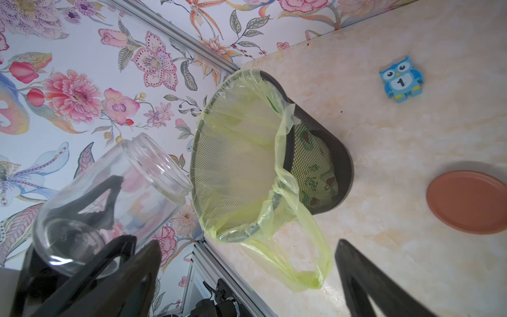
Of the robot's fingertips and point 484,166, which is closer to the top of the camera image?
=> Point 484,166.
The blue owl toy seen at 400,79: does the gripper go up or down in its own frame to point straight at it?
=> Up.
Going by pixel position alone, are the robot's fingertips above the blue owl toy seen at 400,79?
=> No.
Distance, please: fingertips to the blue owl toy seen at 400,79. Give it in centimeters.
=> About 40.5 centimeters.
